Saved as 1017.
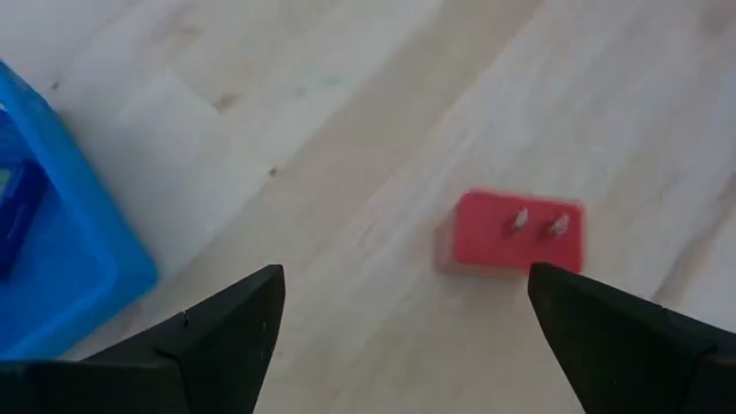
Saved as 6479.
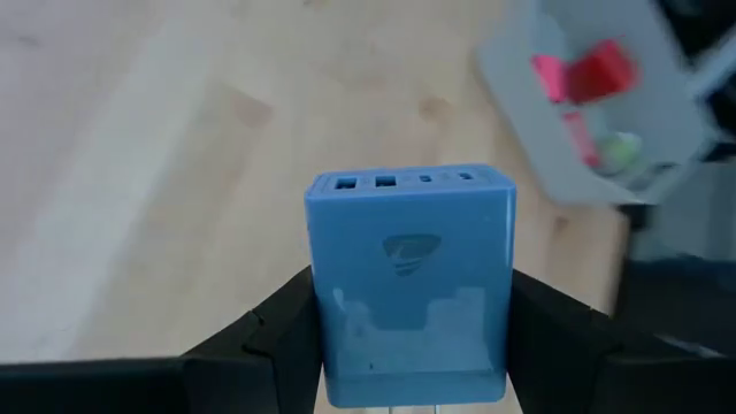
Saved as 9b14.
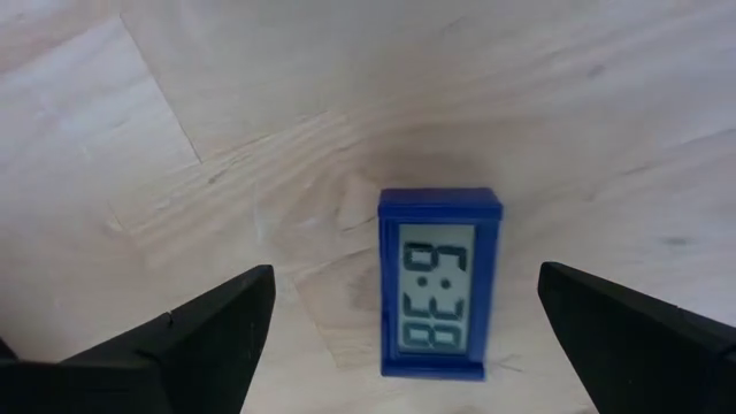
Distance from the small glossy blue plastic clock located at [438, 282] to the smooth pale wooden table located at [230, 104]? 0.088 m
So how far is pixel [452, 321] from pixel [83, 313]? 0.151 m
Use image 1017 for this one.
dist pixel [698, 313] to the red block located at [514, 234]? 0.128 m
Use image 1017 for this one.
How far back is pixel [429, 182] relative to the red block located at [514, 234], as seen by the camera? 0.067 m
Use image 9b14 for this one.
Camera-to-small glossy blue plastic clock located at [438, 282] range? 0.122 m
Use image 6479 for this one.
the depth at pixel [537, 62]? 0.327 m
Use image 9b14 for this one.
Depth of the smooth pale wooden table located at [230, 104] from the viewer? 0.117 m
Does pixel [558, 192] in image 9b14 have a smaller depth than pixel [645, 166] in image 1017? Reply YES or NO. YES
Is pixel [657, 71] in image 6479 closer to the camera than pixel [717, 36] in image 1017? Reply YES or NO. NO
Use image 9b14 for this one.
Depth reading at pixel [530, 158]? 0.114 m
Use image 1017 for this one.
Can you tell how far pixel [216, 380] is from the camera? 0.070 m
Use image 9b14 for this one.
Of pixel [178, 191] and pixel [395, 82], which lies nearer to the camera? pixel [395, 82]
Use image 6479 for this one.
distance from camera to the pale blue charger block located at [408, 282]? 0.082 m
